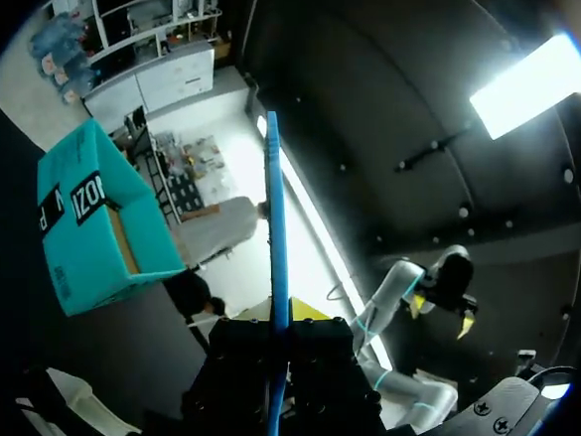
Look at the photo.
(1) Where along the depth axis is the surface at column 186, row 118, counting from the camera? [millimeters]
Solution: 2931
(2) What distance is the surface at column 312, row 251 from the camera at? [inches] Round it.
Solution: 135
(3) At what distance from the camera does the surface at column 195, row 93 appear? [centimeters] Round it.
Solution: 262
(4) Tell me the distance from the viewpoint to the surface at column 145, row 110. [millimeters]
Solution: 2277
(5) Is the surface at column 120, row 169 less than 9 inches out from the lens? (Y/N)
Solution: N
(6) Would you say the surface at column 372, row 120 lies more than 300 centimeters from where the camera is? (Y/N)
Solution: N
